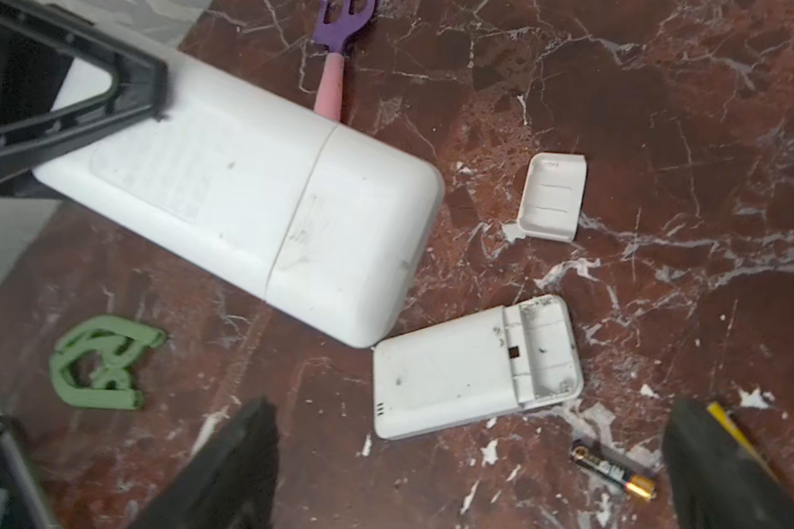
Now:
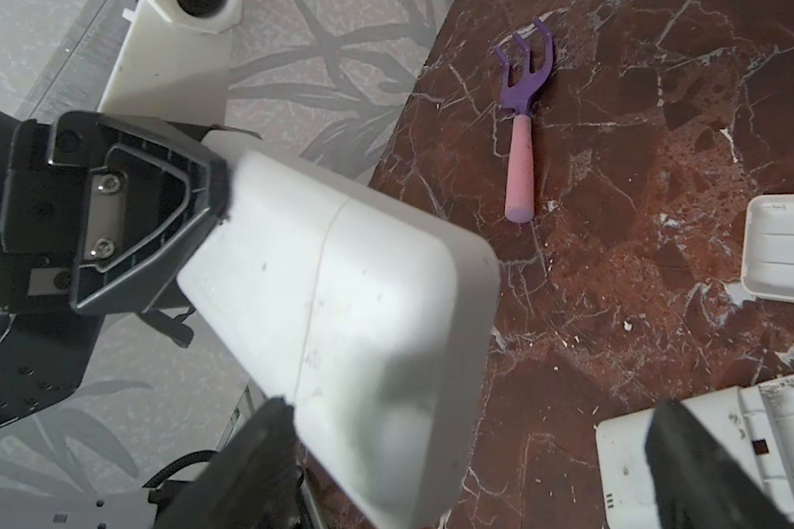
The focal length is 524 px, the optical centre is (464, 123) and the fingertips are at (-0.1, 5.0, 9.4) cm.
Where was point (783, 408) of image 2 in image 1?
[534, 322]
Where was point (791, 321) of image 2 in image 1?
[549, 255]
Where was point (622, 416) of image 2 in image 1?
[399, 336]
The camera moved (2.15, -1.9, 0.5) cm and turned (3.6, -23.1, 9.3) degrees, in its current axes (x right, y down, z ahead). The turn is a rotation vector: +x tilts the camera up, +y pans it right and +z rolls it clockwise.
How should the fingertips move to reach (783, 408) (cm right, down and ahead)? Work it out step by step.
Same point in image 1: (534, 322)
Lens distortion: small
Without the rotation = (534, 322) rotated by (-3.6, 23.1, -9.3) degrees = (824, 363)
Parallax in y = 363 - 408 = -45 px
Pixels from centre = 363 - 123 = 240 px
Depth = (focal length * move down - pixels from centre * move ahead) / parallax = (524 * (-1.9) - 240 * 0.5) / (-45) = (-995.6 - 120) / (-45) = -1115.6 / (-45) = 24.8 cm
Right of the camera ≈ 15.2 cm
Down from the camera ≈ 12.7 cm
Offset = (right, down, depth) - fingertips = (15.2, 12.7, 24.8) - (-0.1, 5.0, 9.4) = (15.3, 7.7, 15.4) cm
Would the fingertips close on that exact spot? no
